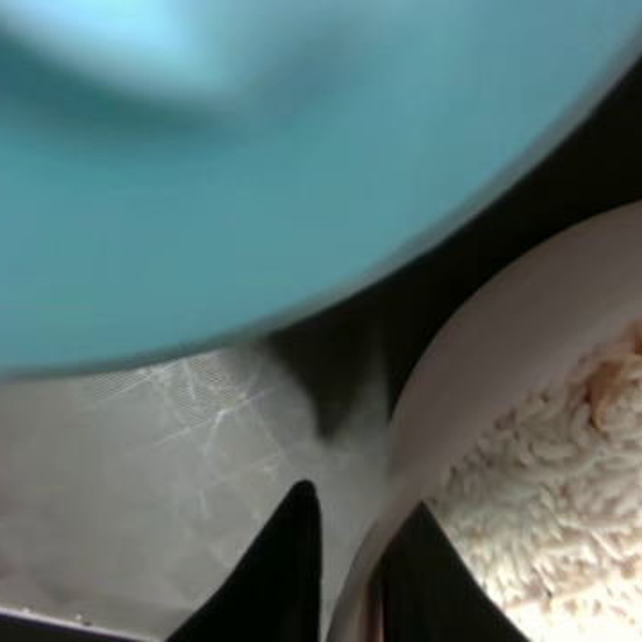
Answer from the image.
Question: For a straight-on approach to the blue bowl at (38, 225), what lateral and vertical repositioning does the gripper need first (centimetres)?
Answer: 3.4 centimeters to the left / 5.4 centimeters up

